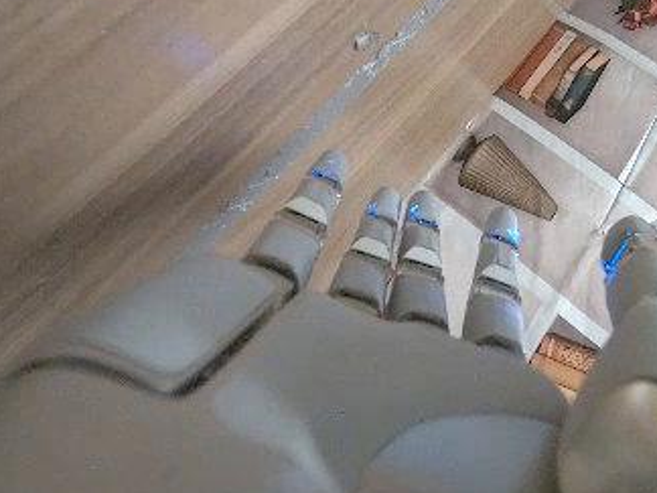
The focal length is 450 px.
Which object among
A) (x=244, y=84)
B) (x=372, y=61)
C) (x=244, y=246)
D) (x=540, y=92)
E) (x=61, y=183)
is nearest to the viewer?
(x=61, y=183)

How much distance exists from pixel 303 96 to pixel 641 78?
50.7 centimetres

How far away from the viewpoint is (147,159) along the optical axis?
0.188m

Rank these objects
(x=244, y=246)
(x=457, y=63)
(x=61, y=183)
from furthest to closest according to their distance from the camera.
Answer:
(x=457, y=63) > (x=244, y=246) > (x=61, y=183)

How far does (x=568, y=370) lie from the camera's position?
0.446m

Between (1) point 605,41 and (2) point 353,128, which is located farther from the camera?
(1) point 605,41

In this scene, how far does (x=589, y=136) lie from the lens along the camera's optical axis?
1.614 feet

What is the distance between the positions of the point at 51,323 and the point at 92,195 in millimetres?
58

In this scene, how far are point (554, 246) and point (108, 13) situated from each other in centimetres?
46.2

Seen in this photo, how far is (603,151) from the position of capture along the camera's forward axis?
48.4cm

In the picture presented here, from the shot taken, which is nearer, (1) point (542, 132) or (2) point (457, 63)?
(2) point (457, 63)

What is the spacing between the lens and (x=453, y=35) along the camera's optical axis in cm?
32.1

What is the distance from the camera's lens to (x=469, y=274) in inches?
19.09

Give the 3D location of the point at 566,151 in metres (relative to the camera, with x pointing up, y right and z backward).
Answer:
(0.107, 0.289, -0.494)

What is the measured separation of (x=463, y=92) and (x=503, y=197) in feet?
0.433

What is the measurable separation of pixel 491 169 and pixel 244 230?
33.7 centimetres

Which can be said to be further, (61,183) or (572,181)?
(572,181)

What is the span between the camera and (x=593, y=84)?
507 millimetres

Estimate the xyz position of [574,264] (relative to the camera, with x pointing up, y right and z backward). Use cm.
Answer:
(-2.1, 27.9, -46.4)

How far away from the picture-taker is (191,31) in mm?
163

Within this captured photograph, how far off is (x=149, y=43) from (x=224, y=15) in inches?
1.07

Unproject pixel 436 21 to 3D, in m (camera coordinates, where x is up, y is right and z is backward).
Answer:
(0.138, 0.071, -0.284)

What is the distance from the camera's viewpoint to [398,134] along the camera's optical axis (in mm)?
366
